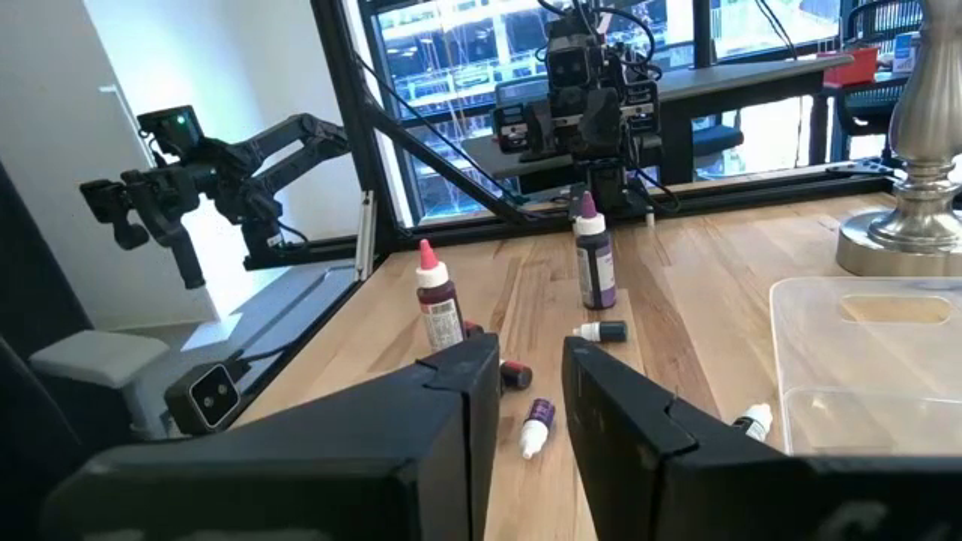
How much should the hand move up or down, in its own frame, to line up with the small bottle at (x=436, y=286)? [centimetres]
10.3 centimetres down
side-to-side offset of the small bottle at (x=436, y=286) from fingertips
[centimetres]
5.9 centimetres to the left
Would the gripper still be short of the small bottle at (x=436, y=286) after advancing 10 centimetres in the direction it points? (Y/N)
Y
